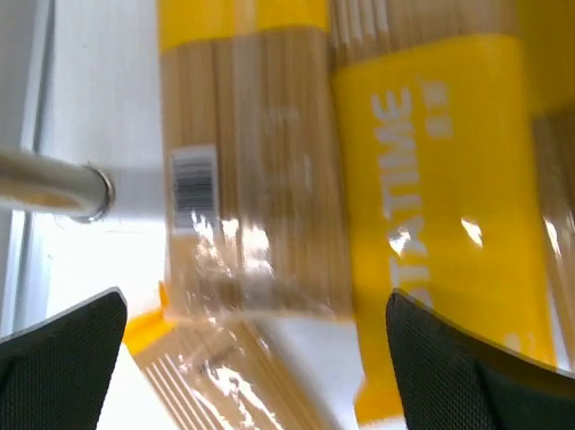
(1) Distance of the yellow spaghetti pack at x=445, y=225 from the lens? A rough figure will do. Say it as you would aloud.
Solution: eighteen centimetres
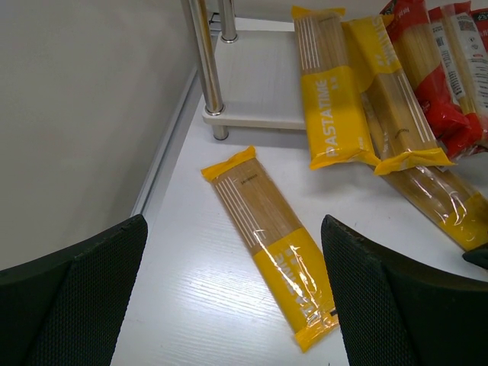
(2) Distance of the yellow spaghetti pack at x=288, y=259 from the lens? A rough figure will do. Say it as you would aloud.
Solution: thirty-eight centimetres
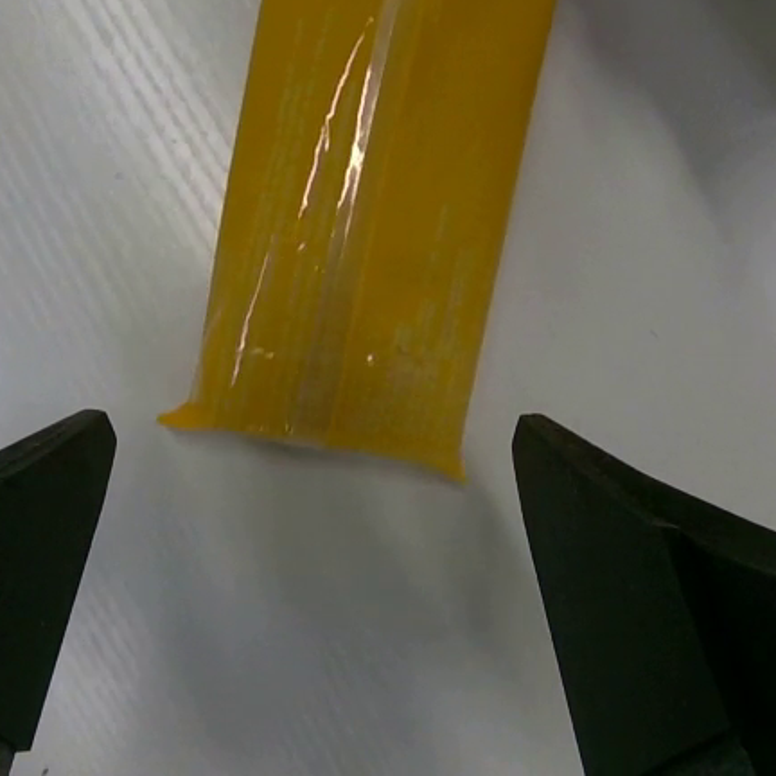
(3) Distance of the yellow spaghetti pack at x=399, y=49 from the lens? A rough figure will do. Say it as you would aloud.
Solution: nineteen centimetres
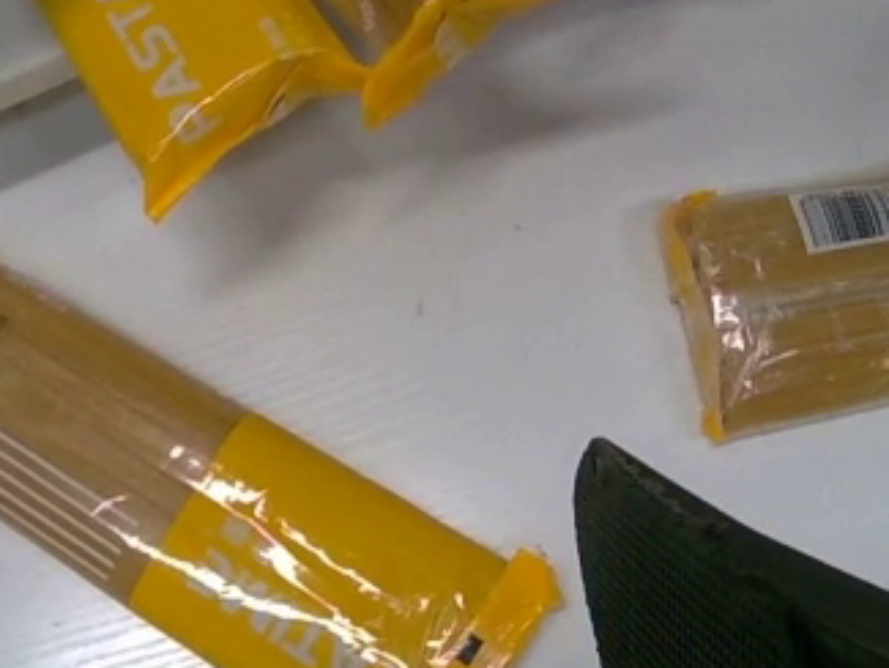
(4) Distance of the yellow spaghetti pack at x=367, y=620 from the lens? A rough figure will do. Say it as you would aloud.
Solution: thirty-six centimetres
